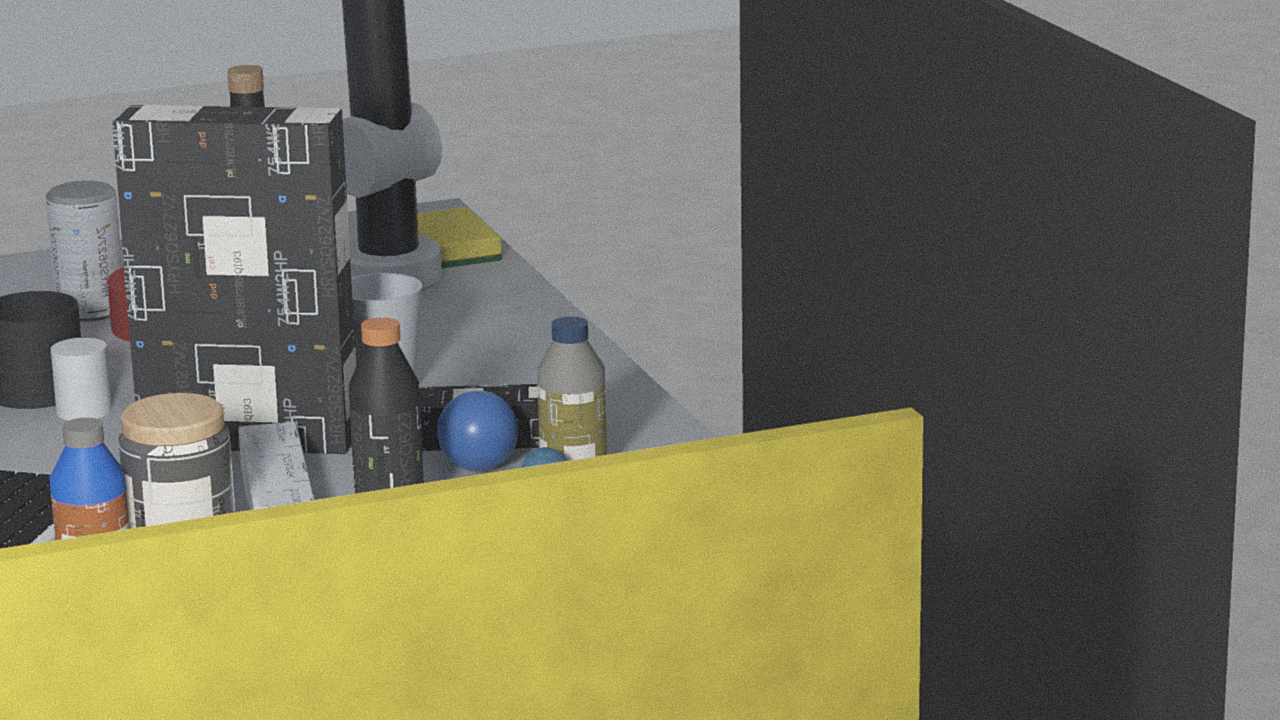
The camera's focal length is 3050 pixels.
[request] what's the gap in depth from the ball at (477, 430) to the can at (84, 243)
Give it in meters. Roughly is fine. Return JSON.
[reply] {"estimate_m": 0.4}
[request] What is the range offset of the spot at pixel (701, 180) behind the box at (240, 263) in meters? Roughly is fine. Return JSON.
[reply] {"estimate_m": 3.8}
[request] The cylinder at (81, 378) is how far from the camera in meters? Roughly is fine. Return JSON.
[reply] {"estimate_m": 2.6}
